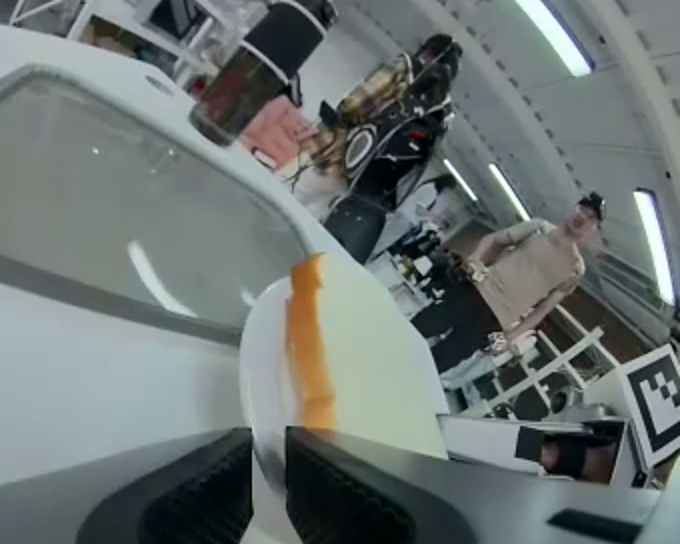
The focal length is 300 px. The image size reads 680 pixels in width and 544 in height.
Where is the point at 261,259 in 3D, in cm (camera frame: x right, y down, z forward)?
(-7.5, -1.3, 28.2)

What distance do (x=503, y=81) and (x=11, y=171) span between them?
13.903 feet

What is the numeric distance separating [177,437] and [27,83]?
29.9cm

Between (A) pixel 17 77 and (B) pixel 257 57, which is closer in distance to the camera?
(A) pixel 17 77

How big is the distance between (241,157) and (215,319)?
0.376m

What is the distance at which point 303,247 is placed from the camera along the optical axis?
396mm

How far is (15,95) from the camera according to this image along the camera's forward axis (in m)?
0.125

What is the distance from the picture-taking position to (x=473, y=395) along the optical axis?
150.38 inches

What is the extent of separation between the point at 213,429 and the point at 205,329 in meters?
0.058

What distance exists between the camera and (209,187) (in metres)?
0.294

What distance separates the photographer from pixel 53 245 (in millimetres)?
107

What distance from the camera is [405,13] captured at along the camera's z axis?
10.834ft

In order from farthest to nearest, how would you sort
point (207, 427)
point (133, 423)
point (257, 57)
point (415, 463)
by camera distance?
1. point (257, 57)
2. point (207, 427)
3. point (133, 423)
4. point (415, 463)

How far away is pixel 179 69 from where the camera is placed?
2525 millimetres

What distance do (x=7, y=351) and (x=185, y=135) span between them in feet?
1.153

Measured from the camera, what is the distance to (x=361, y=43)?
4260 millimetres

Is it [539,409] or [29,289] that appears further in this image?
[539,409]

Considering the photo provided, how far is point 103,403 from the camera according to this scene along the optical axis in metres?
0.093

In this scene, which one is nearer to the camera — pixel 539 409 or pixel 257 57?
pixel 257 57

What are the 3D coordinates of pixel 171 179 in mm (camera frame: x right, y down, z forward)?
(-151, -88, 241)

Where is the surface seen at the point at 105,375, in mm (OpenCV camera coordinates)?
(-98, 45, 100)

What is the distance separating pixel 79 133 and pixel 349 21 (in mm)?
5442

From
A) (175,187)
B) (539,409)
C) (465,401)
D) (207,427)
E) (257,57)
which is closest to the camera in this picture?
(207,427)
